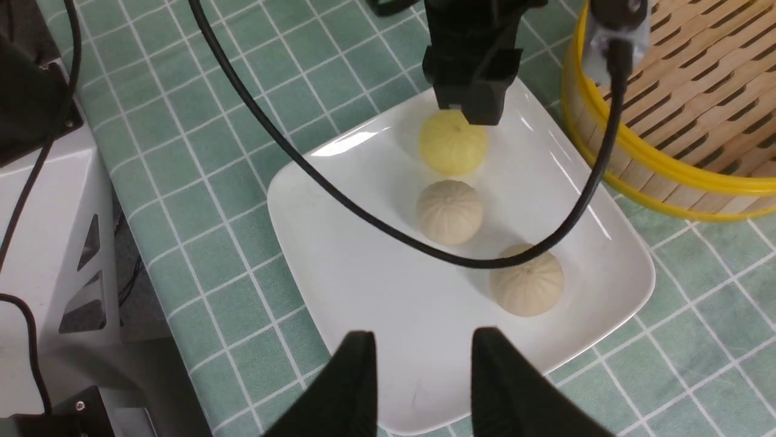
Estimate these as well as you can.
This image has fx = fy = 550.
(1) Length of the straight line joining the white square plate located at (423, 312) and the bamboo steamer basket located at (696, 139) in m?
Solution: 0.251
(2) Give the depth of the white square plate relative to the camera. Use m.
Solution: 0.423
